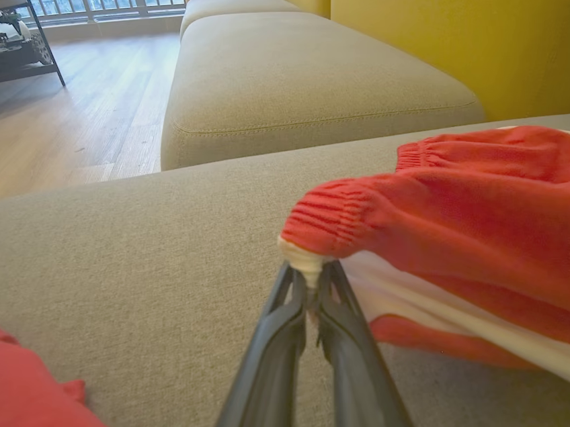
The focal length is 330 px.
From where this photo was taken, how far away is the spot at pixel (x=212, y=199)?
27.0 centimeters
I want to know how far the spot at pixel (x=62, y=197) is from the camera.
30.9 centimeters
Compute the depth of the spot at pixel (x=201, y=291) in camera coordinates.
18.7 centimeters
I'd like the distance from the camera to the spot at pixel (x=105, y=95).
177.6 centimeters
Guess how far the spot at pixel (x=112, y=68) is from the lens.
222.8 centimeters
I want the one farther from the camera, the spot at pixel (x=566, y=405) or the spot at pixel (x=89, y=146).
the spot at pixel (x=89, y=146)
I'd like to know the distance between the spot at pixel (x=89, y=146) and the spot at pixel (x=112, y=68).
122.0 centimeters
